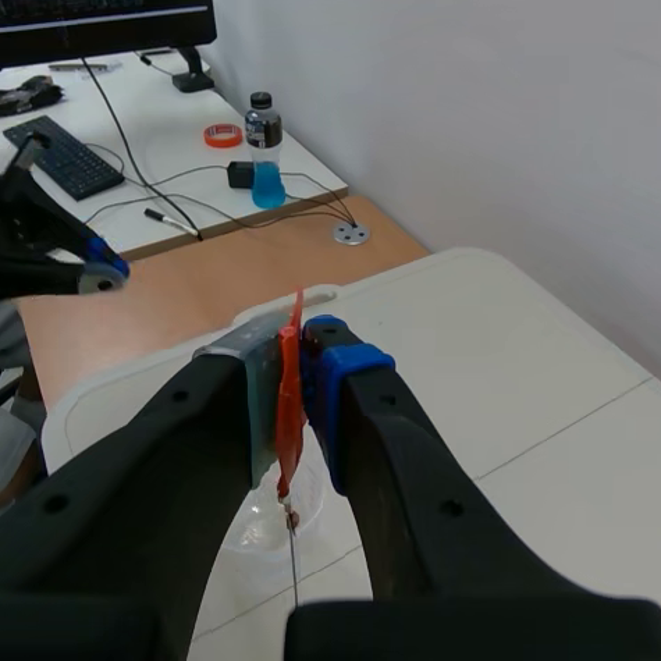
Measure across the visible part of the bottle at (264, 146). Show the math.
True span ≈ 22.7 cm
Opposite edges: (262, 92), (267, 207)
Span in the image = √((267 - 262)² + (207 - 92)²) = 115 px
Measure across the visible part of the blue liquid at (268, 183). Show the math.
True span ≈ 9.0 cm
Opposite edges: (268, 163), (268, 208)
Span in the image = 208 - 163 = 45 px
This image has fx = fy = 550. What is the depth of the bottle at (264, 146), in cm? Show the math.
Distance from the camera = focal length · true span / span in the image = 550 · 22.7 / 115 = 108.6 cm
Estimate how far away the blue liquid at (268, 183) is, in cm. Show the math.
Distance from the camera = focal length · true span / span in the image = 550 · 9.0 / 45 = 110.0 cm
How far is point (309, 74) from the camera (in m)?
1.187
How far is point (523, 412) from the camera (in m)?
0.526
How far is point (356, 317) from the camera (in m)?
0.604
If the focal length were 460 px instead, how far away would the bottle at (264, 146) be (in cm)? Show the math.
Distance from the camera = focal length · true span / span in the image = 460 · 22.7 / 115 = 90.8 cm
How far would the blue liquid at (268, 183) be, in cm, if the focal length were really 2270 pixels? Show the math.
Distance from the camera = focal length · true span / span in the image = 2270 · 9.0 / 45 = 454.0 cm
